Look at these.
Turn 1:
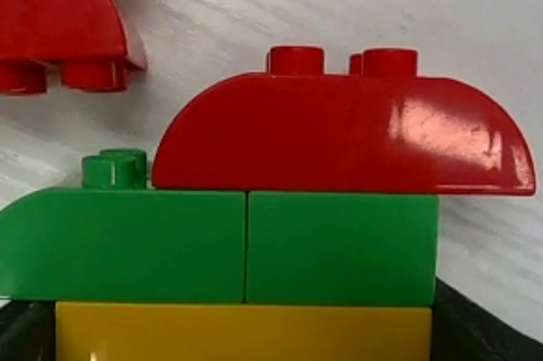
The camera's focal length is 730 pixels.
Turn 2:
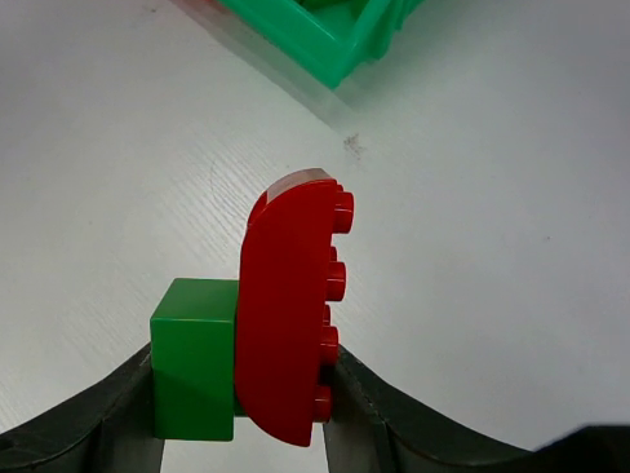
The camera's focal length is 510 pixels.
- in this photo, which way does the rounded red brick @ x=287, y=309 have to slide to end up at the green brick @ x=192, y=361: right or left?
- left
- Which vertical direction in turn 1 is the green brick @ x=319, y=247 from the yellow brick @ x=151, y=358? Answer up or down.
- up
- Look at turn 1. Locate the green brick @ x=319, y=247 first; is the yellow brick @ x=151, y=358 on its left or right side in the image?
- left
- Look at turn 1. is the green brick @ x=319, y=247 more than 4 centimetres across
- no
